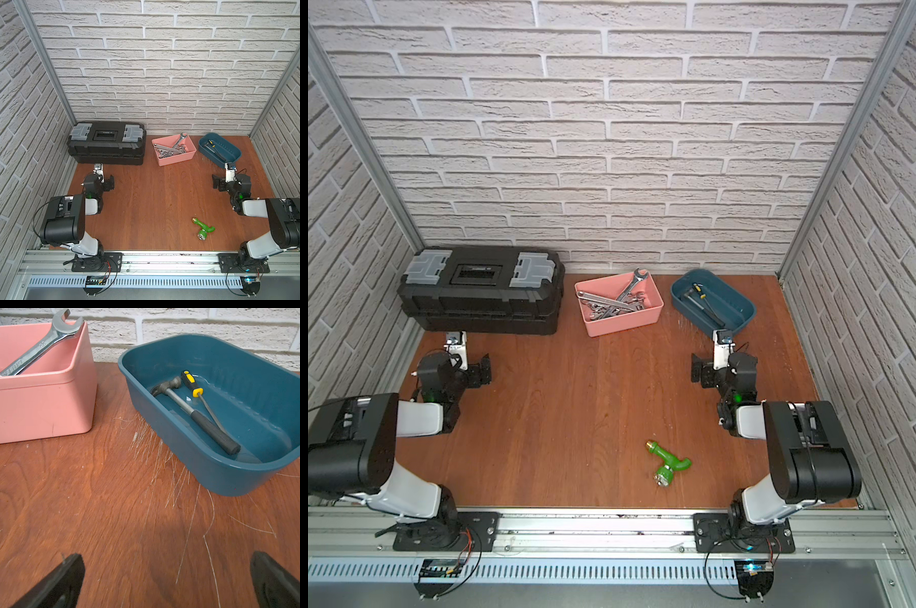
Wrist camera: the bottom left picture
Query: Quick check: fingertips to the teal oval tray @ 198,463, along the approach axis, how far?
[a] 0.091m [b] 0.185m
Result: [a] 0.091m
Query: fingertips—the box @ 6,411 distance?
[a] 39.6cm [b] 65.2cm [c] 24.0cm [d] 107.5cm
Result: [c] 24.0cm
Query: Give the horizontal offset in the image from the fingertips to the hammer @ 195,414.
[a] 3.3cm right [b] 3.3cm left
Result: [a] 3.3cm right
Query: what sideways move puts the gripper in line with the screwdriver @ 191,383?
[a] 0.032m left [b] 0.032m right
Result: [b] 0.032m right
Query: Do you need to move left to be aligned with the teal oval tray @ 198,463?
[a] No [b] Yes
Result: [a] No
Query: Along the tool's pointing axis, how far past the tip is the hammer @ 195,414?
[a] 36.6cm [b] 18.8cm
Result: [b] 18.8cm
